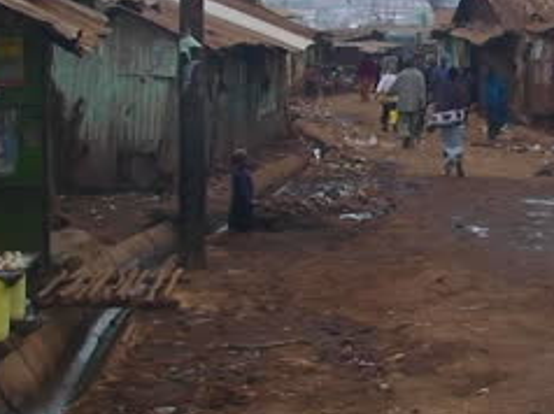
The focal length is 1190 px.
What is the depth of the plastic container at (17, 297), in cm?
768.0
